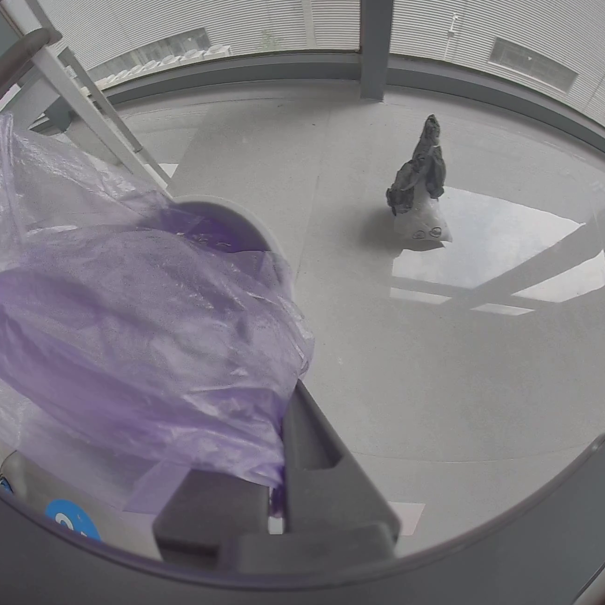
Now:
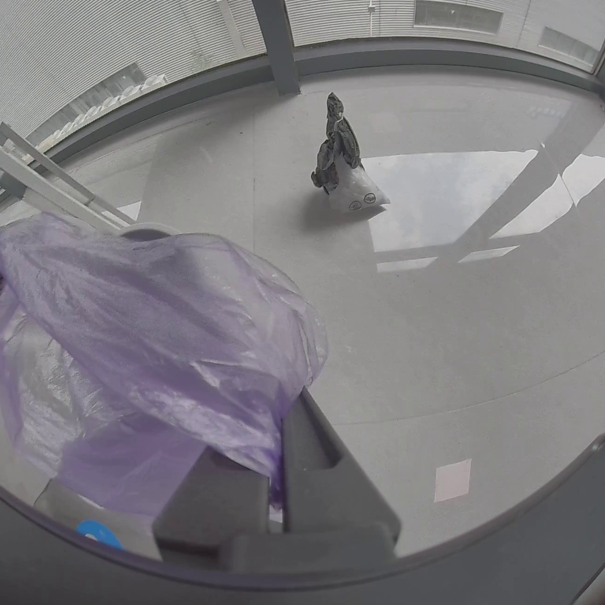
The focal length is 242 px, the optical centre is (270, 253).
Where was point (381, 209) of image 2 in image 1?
[440, 245]
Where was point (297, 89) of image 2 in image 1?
[380, 97]
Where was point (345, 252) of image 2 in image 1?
[396, 279]
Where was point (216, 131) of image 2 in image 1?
[286, 115]
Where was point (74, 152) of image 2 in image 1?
[127, 99]
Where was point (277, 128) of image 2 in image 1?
[351, 130]
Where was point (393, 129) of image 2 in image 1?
[467, 166]
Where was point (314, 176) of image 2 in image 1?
[389, 193]
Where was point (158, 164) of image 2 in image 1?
[217, 133]
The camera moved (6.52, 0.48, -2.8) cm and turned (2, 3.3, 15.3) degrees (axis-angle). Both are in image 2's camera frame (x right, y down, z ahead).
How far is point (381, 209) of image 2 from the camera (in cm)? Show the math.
Match in image 1: (440, 245)
Lens distortion: too large to triangulate
Depth by eye ~ 43.5 cm
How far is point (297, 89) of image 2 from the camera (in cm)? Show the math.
Match in image 1: (380, 97)
Lens distortion: too large to triangulate
Depth by eye ~ 60.2 cm
